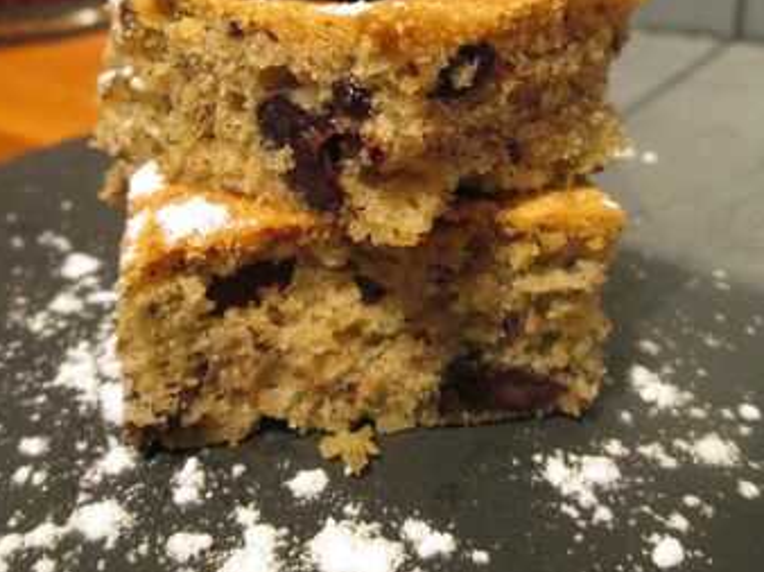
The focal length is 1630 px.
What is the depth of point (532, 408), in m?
0.187
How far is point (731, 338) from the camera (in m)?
0.200
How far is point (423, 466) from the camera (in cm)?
17.8
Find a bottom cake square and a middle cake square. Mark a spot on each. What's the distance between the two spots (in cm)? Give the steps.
Bottom cake square: pixel (358, 319), depth ≈ 18.5 cm
Middle cake square: pixel (369, 93), depth ≈ 17.3 cm
Offset in the image plane ≈ 2.6 cm
Depth offset = 18.5 - 17.3 = 1.2 cm
Straight-line distance = sqrt(offset in the image plane^2 + depth offset^2) = sqrt(2.6^2 + 1.2^2) = 2.9 cm
